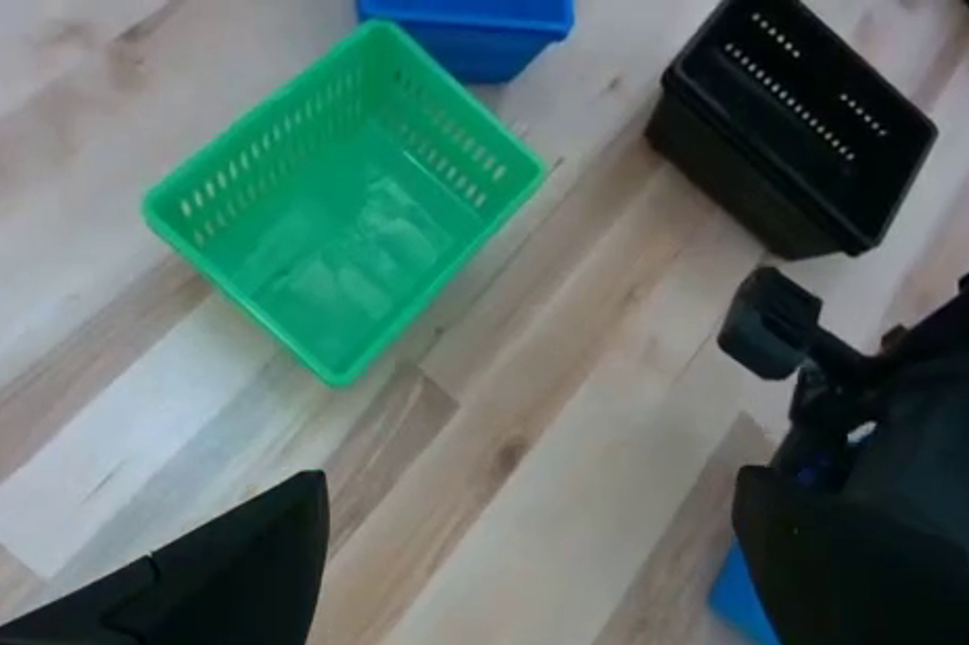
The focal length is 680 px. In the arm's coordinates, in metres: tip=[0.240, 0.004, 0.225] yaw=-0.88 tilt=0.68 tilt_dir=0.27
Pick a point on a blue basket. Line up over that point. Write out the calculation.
Blue basket: at (485, 38)
Where the gripper would land: (340, 542)
Error right in the picture ≈ 0.057 m
Error up in the picture ≈ 0.260 m
Picture right, in the arm's axes = (cos(yaw), sin(yaw)) = (cos(-0.88), sin(-0.88)) = (0.637, -0.771)
Picture up, in the arm's axes = (-sin(yaw), cos(yaw)) = (0.771, 0.637)
Move = error right × picture right + error up × picture up = 0.057 × (0.637, -0.771) + 0.260 × (0.771, 0.637) = (0.237, 0.122) m
New position = tip + move = (0.240, 0.004) + (0.237, 0.122) = (0.477, 0.126) m
Distance to move = √(0.237² + 0.122²) = 0.267 m
Lined up to begin with (within 0.02 m)? 0.267 ≥ 0.02, so no
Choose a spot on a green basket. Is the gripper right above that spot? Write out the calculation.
Green basket: at (341, 201)
Where the gripper would land: (340, 542)
Error right in the picture ≈ -0.009 m
Error up in the picture ≈ 0.179 m
Picture right, in the arm's axes = (cos(yaw), sin(yaw)) = (cos(-0.88), sin(-0.88)) = (0.637, -0.771)
Picture up, in the arm's axes = (-sin(yaw), cos(yaw)) = (0.771, 0.637)
Move = error right × picture right + error up × picture up = -0.009 × (0.637, -0.771) + 0.179 × (0.771, 0.637) = (0.132, 0.121) m
New position = tip + move = (0.240, 0.004) + (0.132, 0.121) = (0.372, 0.125) m
Distance to move = √(0.132² + 0.121²) = 0.179 m
Lined up (within 0.02 m)? 0.179 ≥ 0.02, so no
